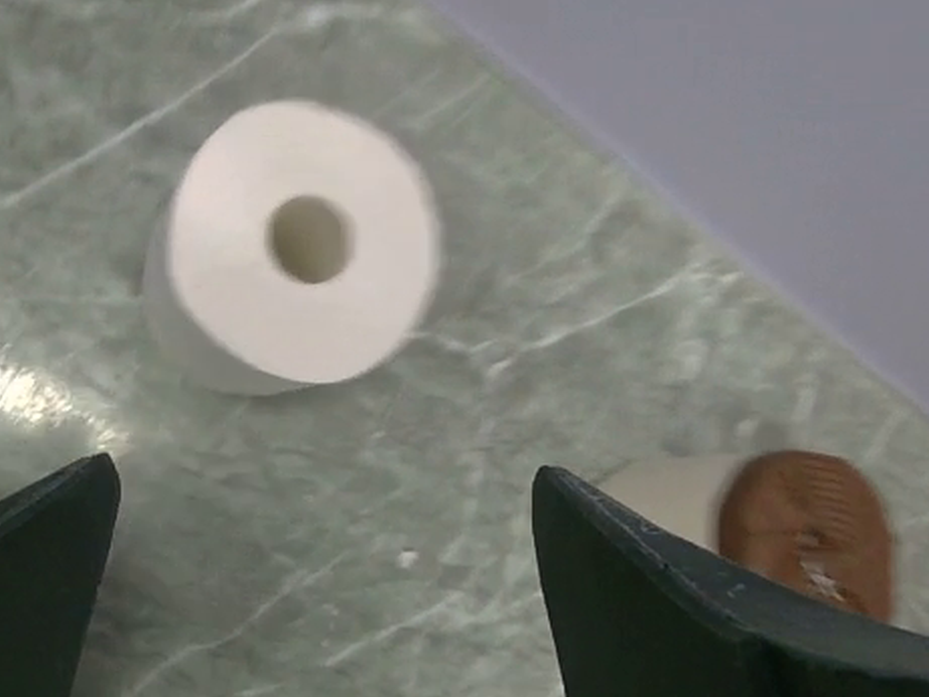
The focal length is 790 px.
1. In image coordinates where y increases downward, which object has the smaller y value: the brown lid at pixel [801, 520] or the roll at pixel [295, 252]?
The roll
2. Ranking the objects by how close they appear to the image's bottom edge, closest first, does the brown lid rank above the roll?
Yes
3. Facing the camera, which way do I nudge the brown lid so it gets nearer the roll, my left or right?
Right
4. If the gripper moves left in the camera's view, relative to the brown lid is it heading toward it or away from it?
Away from it
